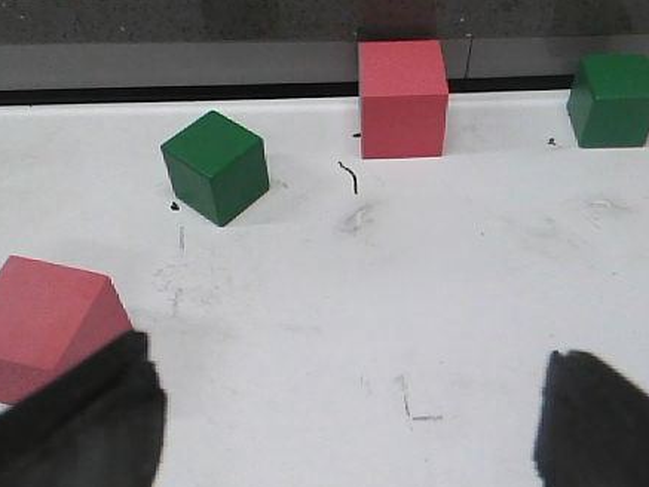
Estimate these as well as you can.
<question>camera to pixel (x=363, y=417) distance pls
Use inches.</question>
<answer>16.1in.</answer>
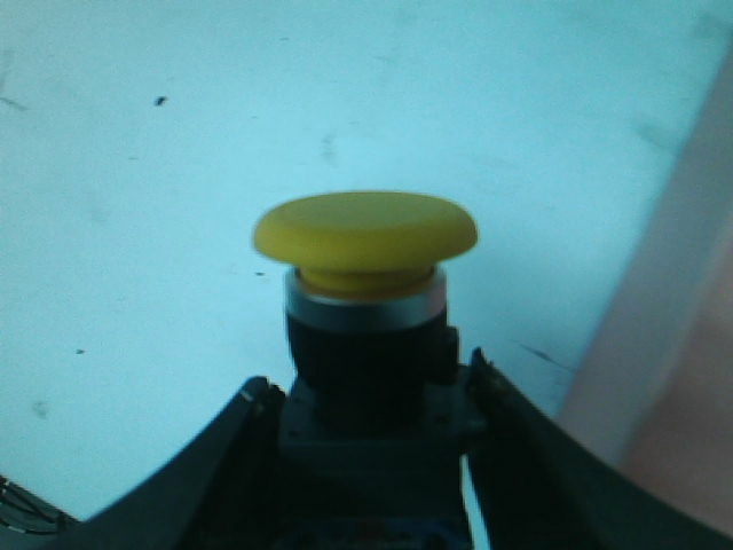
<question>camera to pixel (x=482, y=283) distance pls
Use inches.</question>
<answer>11.2in.</answer>
